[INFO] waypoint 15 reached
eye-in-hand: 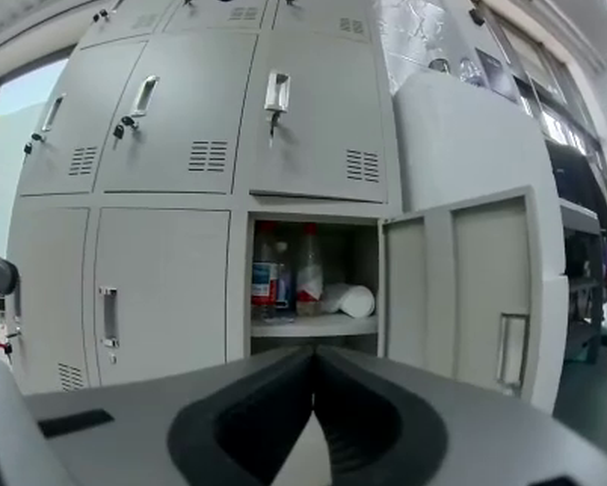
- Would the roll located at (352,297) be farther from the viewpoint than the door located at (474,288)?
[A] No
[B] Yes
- B
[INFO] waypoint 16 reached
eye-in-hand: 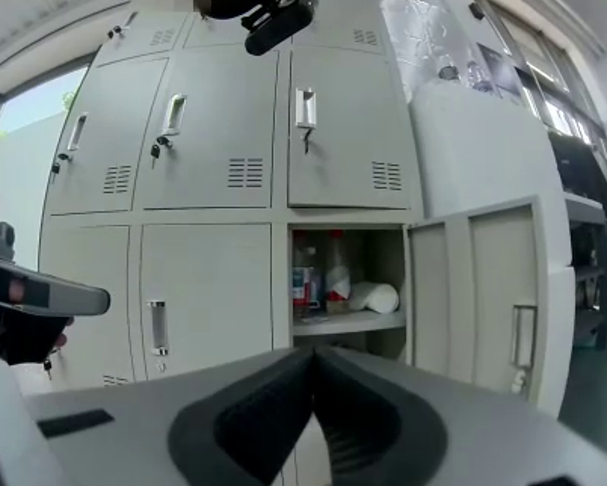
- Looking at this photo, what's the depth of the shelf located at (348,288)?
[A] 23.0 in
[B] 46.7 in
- A
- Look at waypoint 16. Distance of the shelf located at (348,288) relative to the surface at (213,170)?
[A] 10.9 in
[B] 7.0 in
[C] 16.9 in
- C
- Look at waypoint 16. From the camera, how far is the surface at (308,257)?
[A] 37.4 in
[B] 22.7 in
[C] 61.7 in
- B
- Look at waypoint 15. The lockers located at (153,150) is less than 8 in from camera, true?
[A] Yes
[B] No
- B
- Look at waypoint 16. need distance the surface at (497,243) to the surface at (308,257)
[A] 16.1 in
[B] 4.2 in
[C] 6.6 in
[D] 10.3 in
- A
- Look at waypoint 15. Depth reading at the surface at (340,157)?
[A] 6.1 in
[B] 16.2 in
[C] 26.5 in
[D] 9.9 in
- B
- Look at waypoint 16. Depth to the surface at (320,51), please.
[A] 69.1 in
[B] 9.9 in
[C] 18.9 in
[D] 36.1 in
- C
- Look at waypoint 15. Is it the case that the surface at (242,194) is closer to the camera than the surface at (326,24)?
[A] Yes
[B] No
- A
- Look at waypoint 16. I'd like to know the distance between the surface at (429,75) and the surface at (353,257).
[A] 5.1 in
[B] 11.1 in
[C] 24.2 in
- C
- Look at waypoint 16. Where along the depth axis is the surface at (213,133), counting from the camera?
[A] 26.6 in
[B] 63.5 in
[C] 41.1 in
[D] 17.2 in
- D
